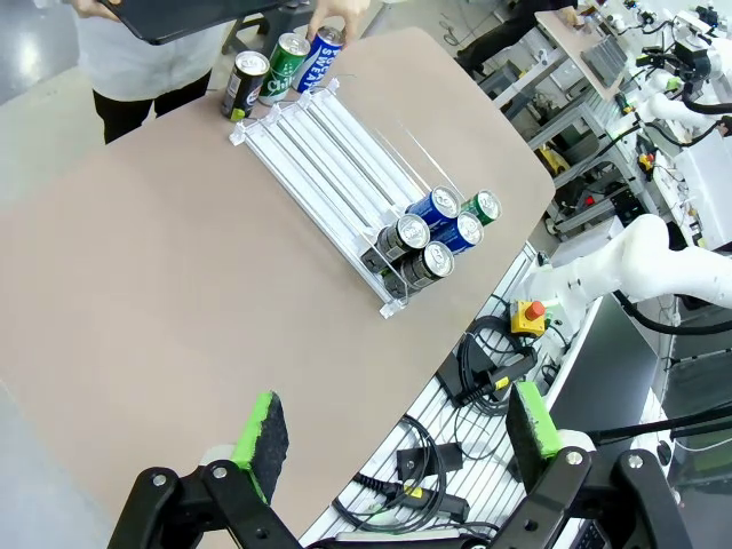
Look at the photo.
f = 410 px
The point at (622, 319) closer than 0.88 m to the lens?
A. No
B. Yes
A
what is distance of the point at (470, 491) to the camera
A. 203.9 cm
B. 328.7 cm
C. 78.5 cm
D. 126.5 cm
C
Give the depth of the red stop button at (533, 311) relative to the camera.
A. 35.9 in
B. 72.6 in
A
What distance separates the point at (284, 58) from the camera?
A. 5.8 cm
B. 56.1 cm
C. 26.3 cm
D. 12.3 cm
B
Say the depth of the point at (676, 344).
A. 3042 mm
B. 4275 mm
A
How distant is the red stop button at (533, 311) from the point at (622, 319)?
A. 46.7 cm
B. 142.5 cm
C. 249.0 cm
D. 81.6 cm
A
